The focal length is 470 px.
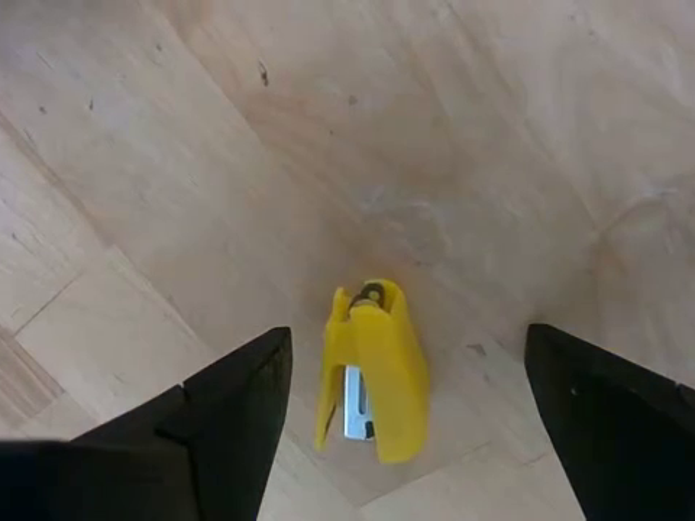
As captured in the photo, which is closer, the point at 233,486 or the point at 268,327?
the point at 233,486

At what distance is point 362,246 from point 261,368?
0.035 meters

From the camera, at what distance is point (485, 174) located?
0.093m

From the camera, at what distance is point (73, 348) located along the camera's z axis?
127 mm

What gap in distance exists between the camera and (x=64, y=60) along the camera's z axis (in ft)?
0.332

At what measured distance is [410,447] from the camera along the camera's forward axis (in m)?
0.103

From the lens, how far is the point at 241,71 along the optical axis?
95mm

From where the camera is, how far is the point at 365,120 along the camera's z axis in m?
0.094

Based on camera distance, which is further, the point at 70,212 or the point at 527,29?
the point at 70,212

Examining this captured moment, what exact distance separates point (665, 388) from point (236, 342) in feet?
0.295

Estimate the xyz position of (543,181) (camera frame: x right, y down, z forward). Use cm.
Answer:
(3.9, -1.6, 9.1)

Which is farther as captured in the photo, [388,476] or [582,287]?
[388,476]

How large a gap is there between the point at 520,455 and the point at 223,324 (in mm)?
80

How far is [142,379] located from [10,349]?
1.55 inches

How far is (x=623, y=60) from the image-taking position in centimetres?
8.2

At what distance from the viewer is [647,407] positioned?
0.065m

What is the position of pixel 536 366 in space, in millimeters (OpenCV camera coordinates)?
(41, 23, 99)
